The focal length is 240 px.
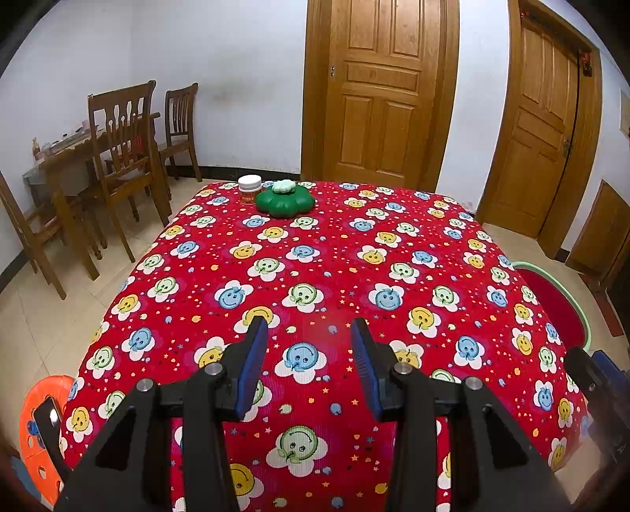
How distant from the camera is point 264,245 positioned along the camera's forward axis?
30.7 cm

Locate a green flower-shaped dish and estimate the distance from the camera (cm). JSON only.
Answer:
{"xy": [285, 203], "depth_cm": 36.0}

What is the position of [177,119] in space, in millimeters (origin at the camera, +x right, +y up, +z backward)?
(-1186, 1238, -1623)

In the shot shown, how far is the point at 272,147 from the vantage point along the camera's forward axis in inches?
66.02

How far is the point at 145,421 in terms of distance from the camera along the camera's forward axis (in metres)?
0.046

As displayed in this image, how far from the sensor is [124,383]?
0.146 meters

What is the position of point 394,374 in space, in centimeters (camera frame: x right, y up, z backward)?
(2.8, -3.9, -7.3)

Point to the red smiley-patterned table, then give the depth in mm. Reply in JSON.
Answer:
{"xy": [394, 252], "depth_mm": 306}

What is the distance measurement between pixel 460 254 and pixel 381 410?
0.319m

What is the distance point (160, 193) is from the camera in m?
1.253

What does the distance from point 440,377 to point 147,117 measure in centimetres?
146.9

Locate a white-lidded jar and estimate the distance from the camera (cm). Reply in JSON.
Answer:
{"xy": [249, 188], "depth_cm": 38.3}

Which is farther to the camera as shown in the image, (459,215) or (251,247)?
(459,215)

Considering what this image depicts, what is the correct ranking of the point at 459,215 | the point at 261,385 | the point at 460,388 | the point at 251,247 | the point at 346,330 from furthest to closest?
the point at 459,215 > the point at 251,247 > the point at 346,330 > the point at 261,385 > the point at 460,388

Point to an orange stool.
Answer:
(30,406)

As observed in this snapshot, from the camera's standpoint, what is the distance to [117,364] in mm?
158

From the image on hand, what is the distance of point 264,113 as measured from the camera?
1518mm

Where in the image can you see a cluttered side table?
[59, 154]

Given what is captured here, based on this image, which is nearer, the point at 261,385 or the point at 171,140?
the point at 261,385

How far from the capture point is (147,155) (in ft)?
3.336

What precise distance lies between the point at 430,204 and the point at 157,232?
1537 mm

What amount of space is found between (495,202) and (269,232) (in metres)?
1.986
